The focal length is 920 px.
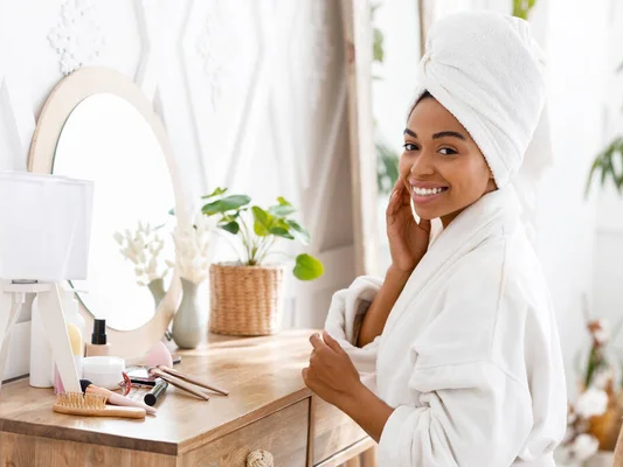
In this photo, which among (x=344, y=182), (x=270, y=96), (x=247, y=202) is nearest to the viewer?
(x=247, y=202)

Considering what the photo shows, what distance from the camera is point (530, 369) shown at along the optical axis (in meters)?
1.59

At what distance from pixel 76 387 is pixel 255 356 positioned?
2.00ft

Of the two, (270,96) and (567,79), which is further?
(567,79)

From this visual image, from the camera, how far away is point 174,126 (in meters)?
2.44

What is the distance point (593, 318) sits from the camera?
174 inches

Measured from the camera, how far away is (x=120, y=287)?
2143mm

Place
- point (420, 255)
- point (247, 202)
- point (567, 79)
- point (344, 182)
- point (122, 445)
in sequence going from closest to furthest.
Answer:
1. point (122, 445)
2. point (420, 255)
3. point (247, 202)
4. point (344, 182)
5. point (567, 79)

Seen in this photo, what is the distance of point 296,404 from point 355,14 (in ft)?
5.68

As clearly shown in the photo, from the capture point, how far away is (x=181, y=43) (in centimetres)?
244

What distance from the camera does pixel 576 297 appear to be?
432cm

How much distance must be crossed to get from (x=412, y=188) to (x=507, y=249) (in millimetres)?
216

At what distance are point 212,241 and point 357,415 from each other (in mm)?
1057

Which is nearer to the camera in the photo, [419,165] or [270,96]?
[419,165]

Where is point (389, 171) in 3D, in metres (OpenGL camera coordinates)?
(0.29, 0.23, -3.40)

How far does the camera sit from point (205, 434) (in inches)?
60.4

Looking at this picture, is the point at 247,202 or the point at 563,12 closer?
the point at 247,202

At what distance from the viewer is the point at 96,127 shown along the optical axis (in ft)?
6.80

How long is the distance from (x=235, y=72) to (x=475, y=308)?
143 centimetres

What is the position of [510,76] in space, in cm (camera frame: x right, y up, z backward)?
(34, 27, -160)

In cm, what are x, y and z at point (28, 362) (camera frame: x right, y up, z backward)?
(-59, -27, -191)

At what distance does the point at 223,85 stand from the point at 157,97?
36cm

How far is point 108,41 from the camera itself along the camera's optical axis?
2.12 meters
